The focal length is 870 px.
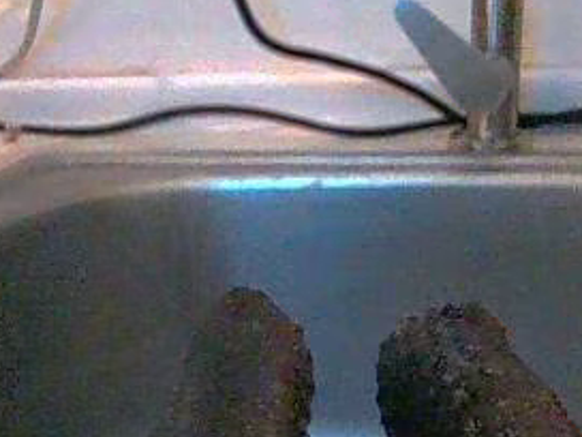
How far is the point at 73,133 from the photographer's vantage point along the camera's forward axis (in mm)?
539

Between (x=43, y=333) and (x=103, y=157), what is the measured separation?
4.39 inches

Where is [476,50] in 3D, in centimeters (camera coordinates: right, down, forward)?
(8.9, -8.0, 41.9)

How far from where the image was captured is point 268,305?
9.8 centimetres

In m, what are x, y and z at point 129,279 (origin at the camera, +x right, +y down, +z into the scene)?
(-0.083, 0.032, 0.441)

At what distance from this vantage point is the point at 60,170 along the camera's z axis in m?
0.462

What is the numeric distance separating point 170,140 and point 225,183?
3.22 inches

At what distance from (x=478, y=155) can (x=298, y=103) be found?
0.120 meters

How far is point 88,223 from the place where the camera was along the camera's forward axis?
430 millimetres

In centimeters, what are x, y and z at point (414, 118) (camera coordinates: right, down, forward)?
(7.1, -5.7, 50.1)

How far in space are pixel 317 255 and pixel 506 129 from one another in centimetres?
11.8

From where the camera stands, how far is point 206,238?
0.450 metres

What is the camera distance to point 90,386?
1.418 ft

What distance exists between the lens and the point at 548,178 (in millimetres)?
424

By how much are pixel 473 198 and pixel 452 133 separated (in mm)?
65

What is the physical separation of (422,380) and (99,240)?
1.182 feet

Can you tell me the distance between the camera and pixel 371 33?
0.513 metres

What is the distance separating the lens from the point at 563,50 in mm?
498
